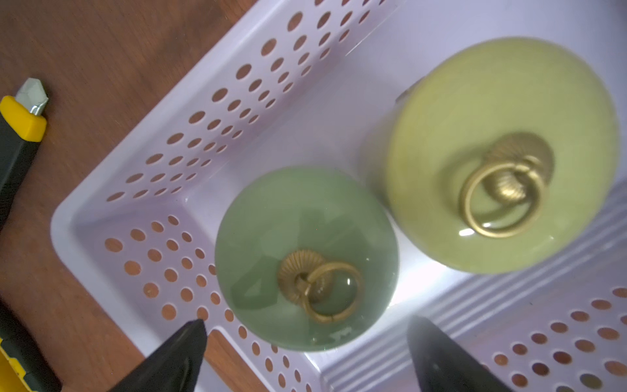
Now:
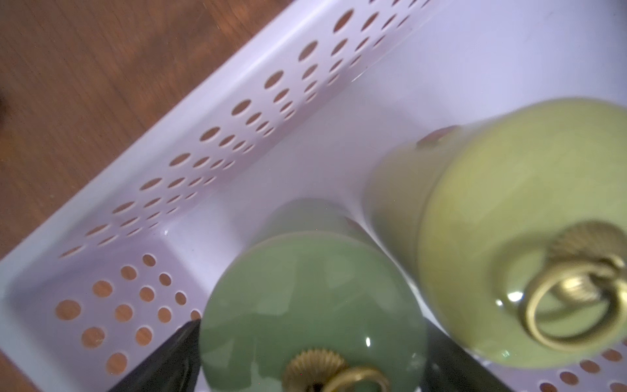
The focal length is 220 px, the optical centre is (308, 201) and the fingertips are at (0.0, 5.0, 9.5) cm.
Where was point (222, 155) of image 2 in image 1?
[231, 122]
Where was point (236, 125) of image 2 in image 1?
[241, 90]
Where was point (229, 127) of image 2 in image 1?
[235, 91]
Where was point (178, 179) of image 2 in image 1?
[195, 139]
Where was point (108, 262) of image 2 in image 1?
[141, 214]
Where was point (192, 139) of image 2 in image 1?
[204, 99]
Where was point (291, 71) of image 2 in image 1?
[283, 40]
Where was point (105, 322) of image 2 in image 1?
[140, 260]
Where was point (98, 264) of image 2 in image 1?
[134, 214]
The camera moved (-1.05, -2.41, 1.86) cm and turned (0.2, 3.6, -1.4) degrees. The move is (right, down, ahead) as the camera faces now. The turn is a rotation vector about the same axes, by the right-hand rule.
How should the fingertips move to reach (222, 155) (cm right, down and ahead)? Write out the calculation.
Match in image 1: (231, 122)
Lens distortion: small
Without the rotation = (231, 122) rotated by (-0.2, -3.6, 1.4) degrees = (217, 119)
Parallax in y = 119 − 155 = -36 px
Pixels from centre = 119 − 201 = -82 px
Depth = (focal length × move down − pixels from centre × move ahead) / parallax = (220 × (-2.41) − (-82) × 1.86) / (-36) = (-530.2 − (-152.52)) / (-36) = -377.68 / (-36) = 10.5 cm
Right of the camera ≈ -4.1 cm
Down from the camera ≈ -2.0 cm
From the fingertips = (right, down, depth) − fingertips = (-4.1, -2.0, 10.5) − (0.0, 5.0, 9.5) = (-4.1, -7.0, 1.0) cm
Between the fingers? no
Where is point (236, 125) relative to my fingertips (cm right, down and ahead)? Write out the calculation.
Match in image 1: (241, 90)
Lens distortion: small, but non-square pixels can throw off triangulation
Depth by eye ≈ 9.2 cm
Right of the camera ≈ -3.0 cm
Down from the camera ≈ -3.0 cm
From the fingertips = (right, down, depth) − fingertips = (-3.0, -3.0, 9.2) − (0.0, 5.0, 9.5) = (-3.0, -8.0, -0.3) cm
Between the fingers? no
